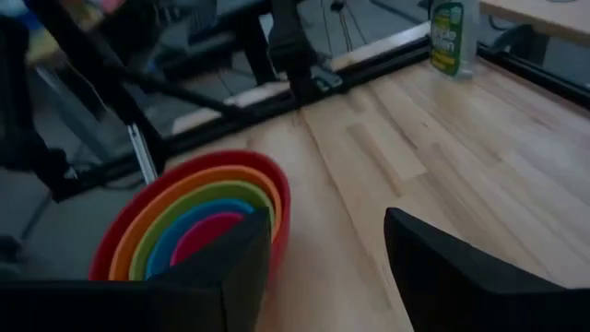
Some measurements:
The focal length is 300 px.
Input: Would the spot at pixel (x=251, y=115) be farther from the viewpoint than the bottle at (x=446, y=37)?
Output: Yep.
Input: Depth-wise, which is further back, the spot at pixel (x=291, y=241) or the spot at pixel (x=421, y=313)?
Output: spot at pixel (x=291, y=241)
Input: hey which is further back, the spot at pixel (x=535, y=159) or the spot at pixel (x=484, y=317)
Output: spot at pixel (x=535, y=159)
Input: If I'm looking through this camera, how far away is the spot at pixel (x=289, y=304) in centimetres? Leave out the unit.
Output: 36.5
